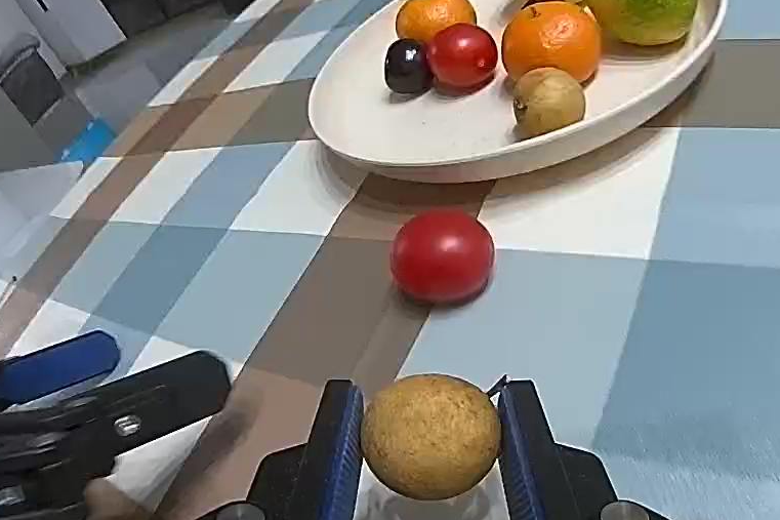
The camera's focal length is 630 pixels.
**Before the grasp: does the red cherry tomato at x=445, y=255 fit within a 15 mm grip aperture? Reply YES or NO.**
NO.

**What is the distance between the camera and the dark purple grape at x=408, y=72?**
293 mm or so.

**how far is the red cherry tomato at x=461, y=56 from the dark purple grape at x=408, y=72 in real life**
Just about 32 mm.

